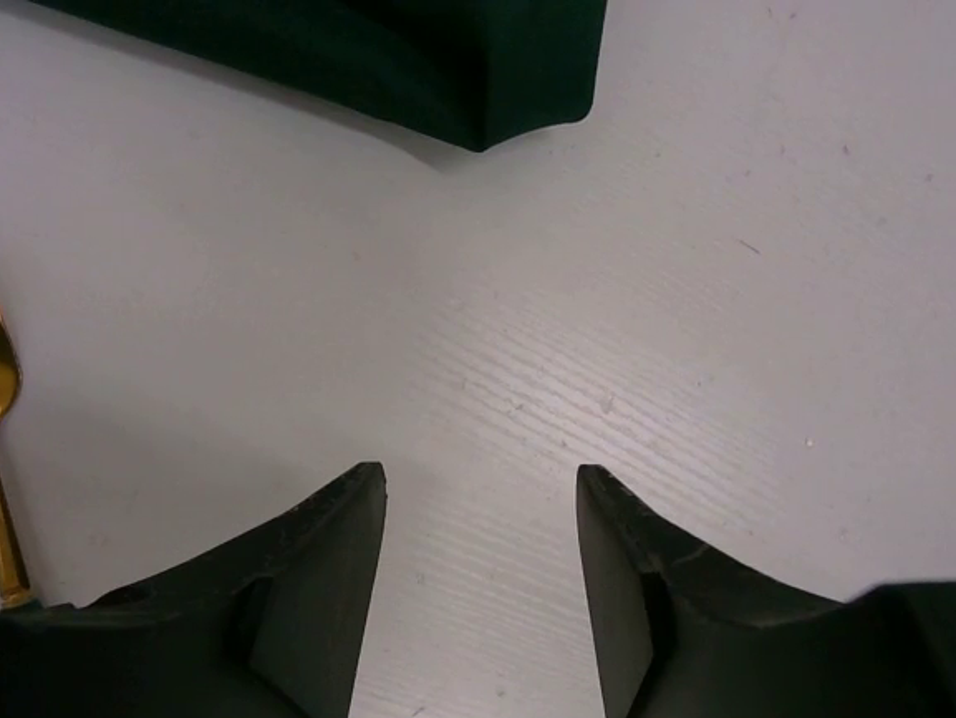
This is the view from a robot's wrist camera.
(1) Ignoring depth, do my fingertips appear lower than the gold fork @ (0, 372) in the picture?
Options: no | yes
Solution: yes
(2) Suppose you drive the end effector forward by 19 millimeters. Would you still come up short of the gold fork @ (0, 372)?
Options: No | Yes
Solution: Yes
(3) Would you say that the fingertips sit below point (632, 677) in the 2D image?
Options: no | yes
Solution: no
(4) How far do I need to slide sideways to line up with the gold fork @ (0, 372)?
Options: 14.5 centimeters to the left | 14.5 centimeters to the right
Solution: 14.5 centimeters to the left
